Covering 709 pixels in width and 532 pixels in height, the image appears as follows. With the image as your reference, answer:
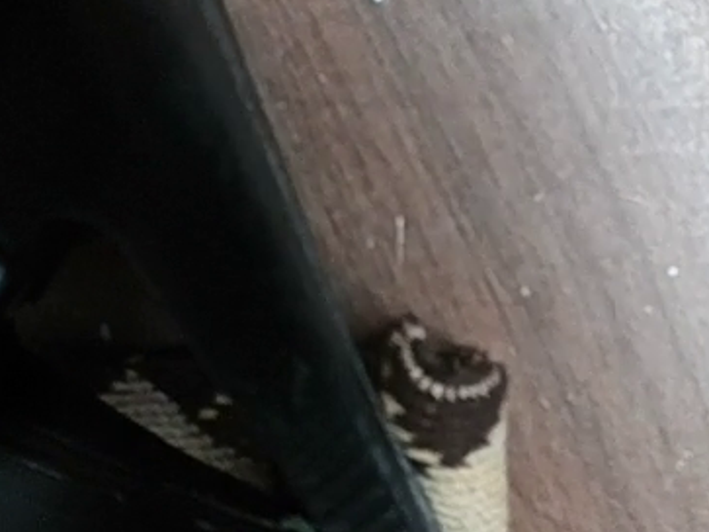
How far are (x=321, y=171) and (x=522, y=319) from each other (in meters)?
0.036

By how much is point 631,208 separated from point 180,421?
69 mm

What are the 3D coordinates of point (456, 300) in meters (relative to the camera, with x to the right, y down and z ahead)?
(0.014, 0.005, 0.092)

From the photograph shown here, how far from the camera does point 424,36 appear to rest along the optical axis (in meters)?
0.090

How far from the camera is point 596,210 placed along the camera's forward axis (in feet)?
0.284

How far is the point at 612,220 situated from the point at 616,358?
0.064 feet

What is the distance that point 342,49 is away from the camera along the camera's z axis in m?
0.093

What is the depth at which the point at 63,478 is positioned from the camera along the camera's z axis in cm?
6.2

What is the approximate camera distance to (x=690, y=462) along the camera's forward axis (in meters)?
0.085

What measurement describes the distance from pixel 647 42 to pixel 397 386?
0.194ft

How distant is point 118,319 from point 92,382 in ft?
0.040

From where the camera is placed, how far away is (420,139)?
0.091m

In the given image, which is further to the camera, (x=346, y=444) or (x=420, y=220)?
(x=420, y=220)

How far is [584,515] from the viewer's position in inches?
3.51

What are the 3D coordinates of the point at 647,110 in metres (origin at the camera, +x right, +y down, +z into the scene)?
(0.040, -0.022, 0.084)

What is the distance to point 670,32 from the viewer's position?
0.271 feet

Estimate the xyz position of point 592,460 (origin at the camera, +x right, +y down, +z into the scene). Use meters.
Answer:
(0.035, 0.028, 0.089)

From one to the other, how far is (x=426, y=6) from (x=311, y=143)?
2.6 centimetres

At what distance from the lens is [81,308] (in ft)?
0.345

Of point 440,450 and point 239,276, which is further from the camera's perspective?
point 440,450

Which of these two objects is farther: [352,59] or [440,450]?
[352,59]

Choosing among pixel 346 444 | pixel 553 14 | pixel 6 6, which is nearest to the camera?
pixel 6 6

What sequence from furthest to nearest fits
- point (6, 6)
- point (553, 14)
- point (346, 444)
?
point (553, 14), point (346, 444), point (6, 6)
